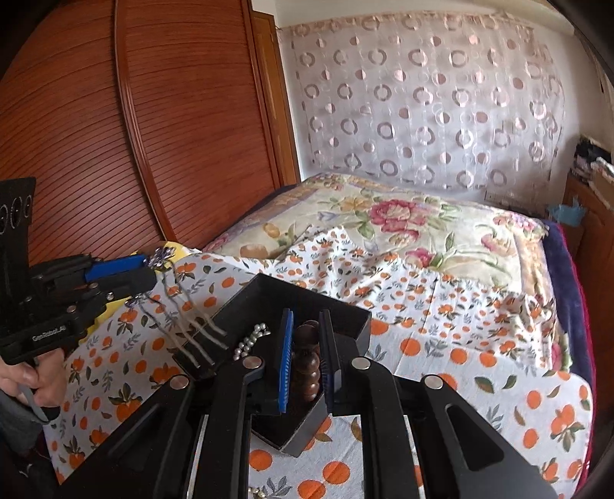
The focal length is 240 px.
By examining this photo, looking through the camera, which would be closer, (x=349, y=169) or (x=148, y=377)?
(x=148, y=377)

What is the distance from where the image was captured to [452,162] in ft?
4.777

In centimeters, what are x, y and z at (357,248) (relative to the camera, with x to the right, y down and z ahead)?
(17.9, -3.7, 80.8)

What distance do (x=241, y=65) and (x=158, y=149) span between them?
0.608 m

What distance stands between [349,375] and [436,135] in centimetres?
191.9

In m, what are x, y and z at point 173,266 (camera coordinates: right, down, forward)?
(-0.251, 0.015, 0.398)

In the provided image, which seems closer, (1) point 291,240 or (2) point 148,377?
(2) point 148,377

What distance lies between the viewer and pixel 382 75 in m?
1.333

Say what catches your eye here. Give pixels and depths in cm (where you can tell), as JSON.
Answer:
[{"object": "pearl string", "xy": [250, 340]}, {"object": "box", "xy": [307, 294], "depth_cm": 21.5}, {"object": "wooden wardrobe doors", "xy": [115, 134]}, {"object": "dark brown wooden bead bracelet", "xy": [307, 365]}]

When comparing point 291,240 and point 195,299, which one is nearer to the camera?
point 195,299

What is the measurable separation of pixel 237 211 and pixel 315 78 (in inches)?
58.39

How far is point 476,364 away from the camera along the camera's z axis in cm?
16.6

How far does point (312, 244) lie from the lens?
0.785m

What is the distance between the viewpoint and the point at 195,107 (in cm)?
75.4

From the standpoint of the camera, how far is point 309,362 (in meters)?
0.113

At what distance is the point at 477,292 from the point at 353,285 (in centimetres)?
37.5

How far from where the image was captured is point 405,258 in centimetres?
71.5

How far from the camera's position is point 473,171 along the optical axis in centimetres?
138.8
